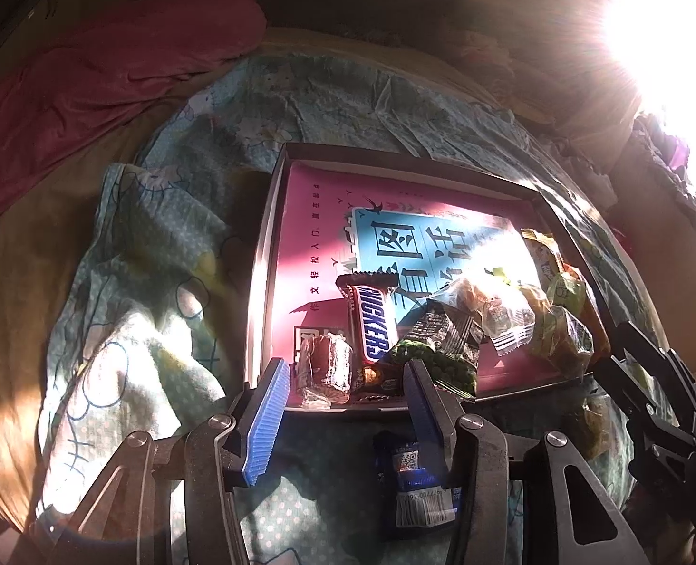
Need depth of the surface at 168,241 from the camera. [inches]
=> It's about 6.5 in away.
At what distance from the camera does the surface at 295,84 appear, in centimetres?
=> I'd estimate 42.4 cm.
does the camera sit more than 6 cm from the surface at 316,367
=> yes
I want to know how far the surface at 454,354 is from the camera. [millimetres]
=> The camera is 144 mm from the surface at 454,354.
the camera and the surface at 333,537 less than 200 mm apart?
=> yes
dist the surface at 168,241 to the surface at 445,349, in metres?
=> Roughly 0.182 m.
